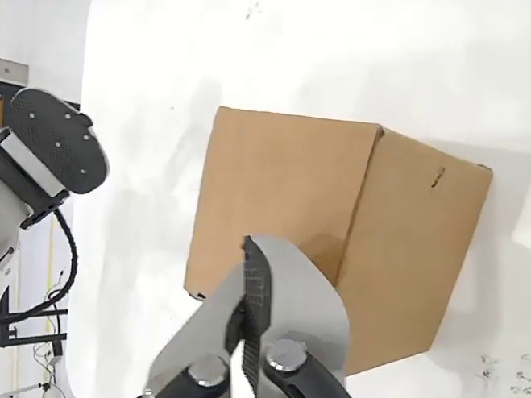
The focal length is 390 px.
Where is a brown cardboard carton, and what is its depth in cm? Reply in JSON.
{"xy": [377, 207], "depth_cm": 11.7}
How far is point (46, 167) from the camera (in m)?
0.218
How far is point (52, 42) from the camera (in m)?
2.992
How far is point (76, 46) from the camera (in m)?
2.567
